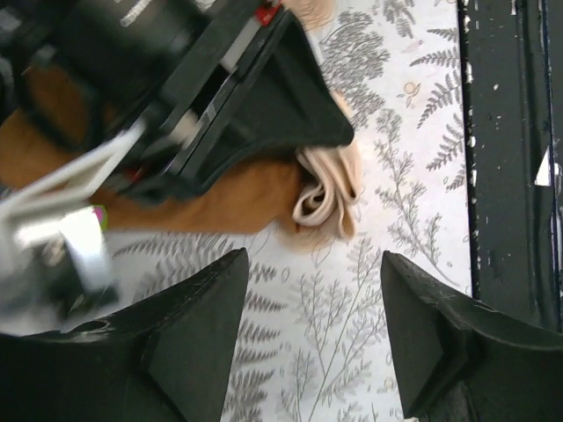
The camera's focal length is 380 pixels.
**Farther one, pixel <560, 163> or the underwear at <234, 200>? Reply in plain English.**
Of pixel <560, 163> and the underwear at <234, 200>, the more distant from the viewpoint is pixel <560, 163>.

**Determine whether pixel <397, 146> is located at a distance greater than 500 mm from the camera.**
no

**What depth does the camera see pixel <344, 169> at in millimeters? Reply in plain English.**
Pixel <344, 169> has a depth from the camera of 211 mm.

**How far is pixel <236, 268> from me, looking through this camera in millimeters? Reply in plain English.**
The image puts pixel <236, 268> at a depth of 137 mm.

**Camera distance of pixel <466, 334> in millimeters? Reply in plain English.**
The camera is separated from pixel <466, 334> by 67 mm.

**If I'm looking through this camera, how far away is pixel <307, 323> in millimeters? Reply in plain English.**
The estimated depth of pixel <307, 323> from the camera is 245 mm.

**Pixel <307, 323> to pixel <397, 146>, how far in millimeters? Reply in plain English.**
distance from pixel <307, 323> to pixel <397, 146> is roughly 133 mm

**From where this photo was taken, how far away is pixel <161, 330> in millimeters? Reply in plain English.**
The depth of pixel <161, 330> is 75 mm.

